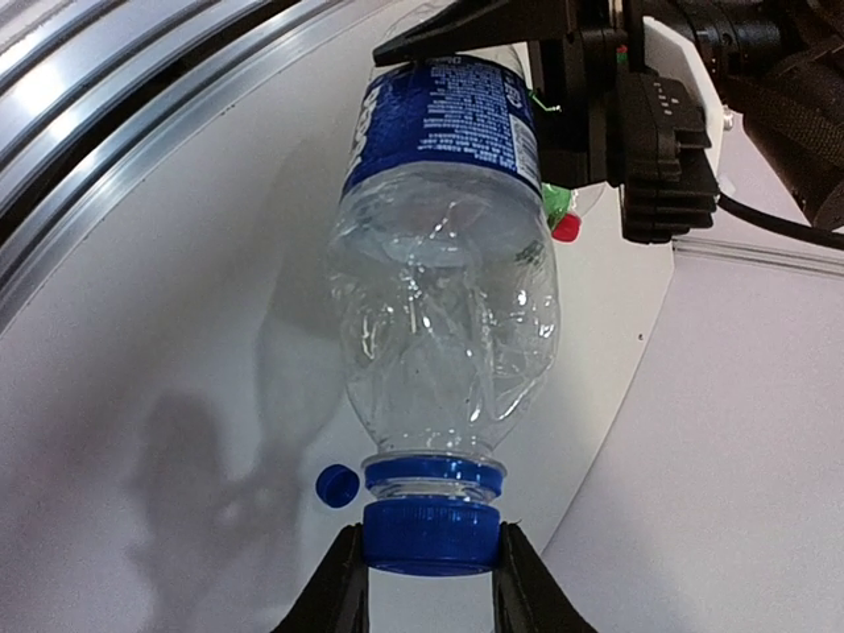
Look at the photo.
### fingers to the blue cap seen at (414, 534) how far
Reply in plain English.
From the fingertips, the distance to the blue cap seen at (414, 534) comes to 1.8 centimeters.

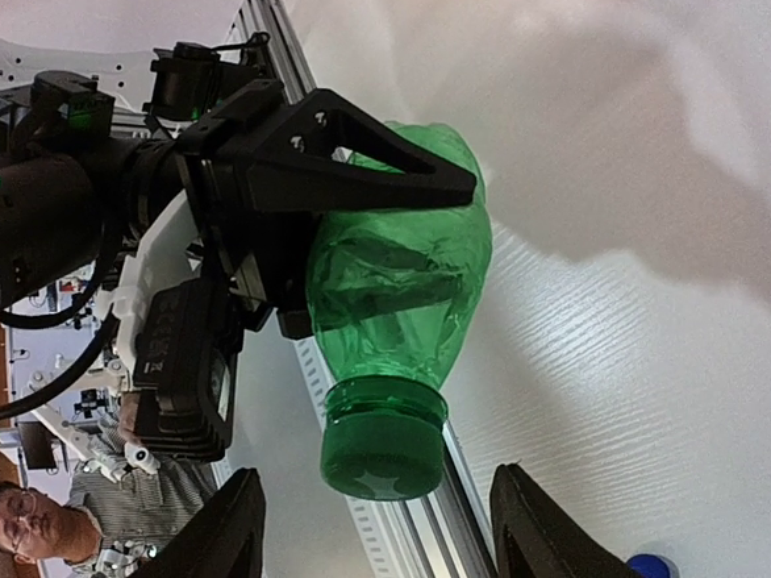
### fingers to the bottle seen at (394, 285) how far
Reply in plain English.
From the fingertips, the distance to the bottle seen at (394, 285) comes to 6.1 centimeters.

